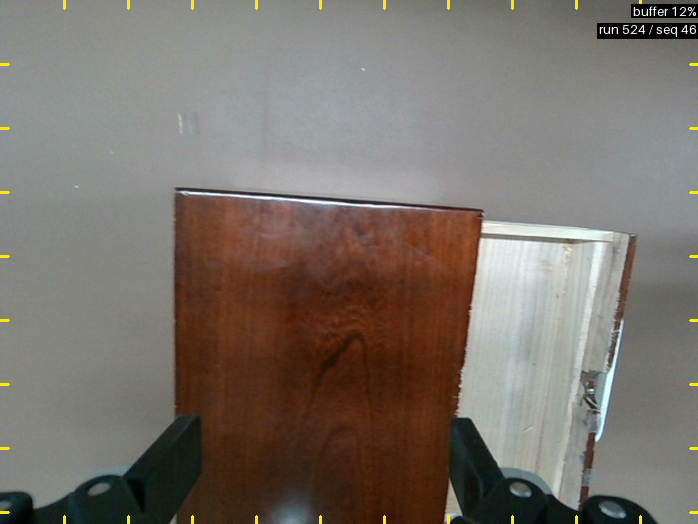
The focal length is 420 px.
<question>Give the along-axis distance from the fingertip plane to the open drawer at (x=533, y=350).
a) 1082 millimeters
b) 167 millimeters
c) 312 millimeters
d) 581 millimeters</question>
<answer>c</answer>
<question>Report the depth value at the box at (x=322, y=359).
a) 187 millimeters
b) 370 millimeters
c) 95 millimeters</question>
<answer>b</answer>
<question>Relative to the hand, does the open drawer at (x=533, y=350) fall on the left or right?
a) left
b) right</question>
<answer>b</answer>
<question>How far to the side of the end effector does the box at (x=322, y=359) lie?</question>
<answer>Left: 16 millimeters</answer>
